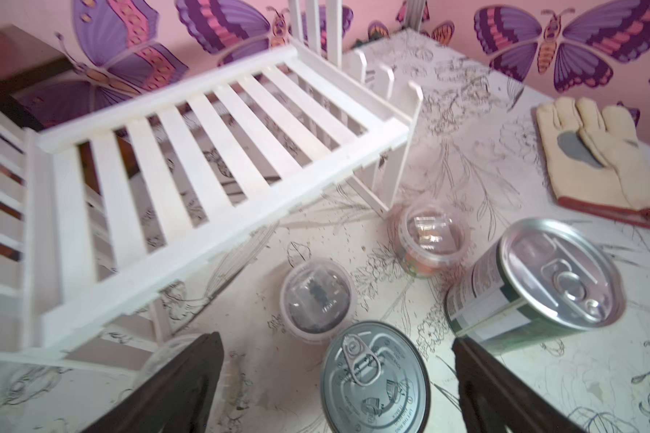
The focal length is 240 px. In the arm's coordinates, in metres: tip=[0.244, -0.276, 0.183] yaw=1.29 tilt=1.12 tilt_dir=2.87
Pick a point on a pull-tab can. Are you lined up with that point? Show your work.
Pull-tab can: at (374, 378)
Spot straight below the gripper: (339, 375)
Gap right in the picture ≈ 0.024 m
Gap up in the picture ≈ -0.003 m
Picture right, in the arm's axes = (cos(yaw), sin(yaw)) = (cos(1.29), sin(1.29)) = (0.277, 0.961)
Picture up, in the arm's axes = (-sin(yaw), cos(yaw)) = (-0.961, 0.277)
Move = gap right * picture right + gap up * picture up = 0.024 * (0.277, 0.961) + (-0.003) * (-0.961, 0.277) = (0.010, 0.022) m
Target = tip + move = (0.244, -0.276) + (0.010, 0.022) = (0.254, -0.254) m
Distance to move = sqrt(0.010^2 + 0.022^2) = 0.024 m
Lined up (within 0.02 m)? 0.024 >= 0.02, so no
